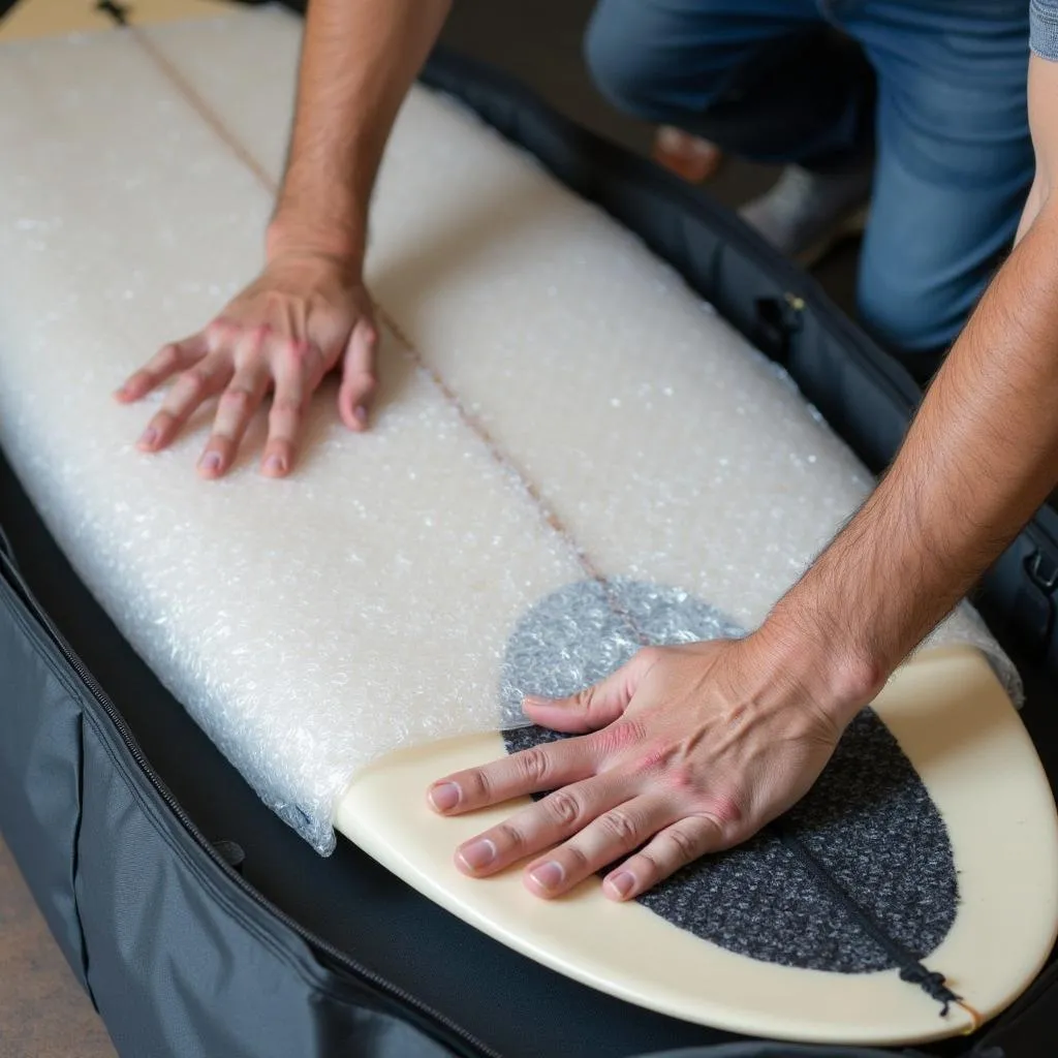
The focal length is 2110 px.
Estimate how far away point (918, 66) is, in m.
1.226
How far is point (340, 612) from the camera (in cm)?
99.6
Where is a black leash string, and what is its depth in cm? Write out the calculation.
Pixel: (875, 929)
Opposite edges: (772, 828), (974, 1028)
Apparent size = √((974 - 772)² + (1028 - 828)²) = 284 px
Real size ≈ 12.0 cm
Distance = focal length · real size / apparent size = 2110 · 12.0 / 284 = 89.2 cm
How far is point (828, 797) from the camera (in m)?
0.945
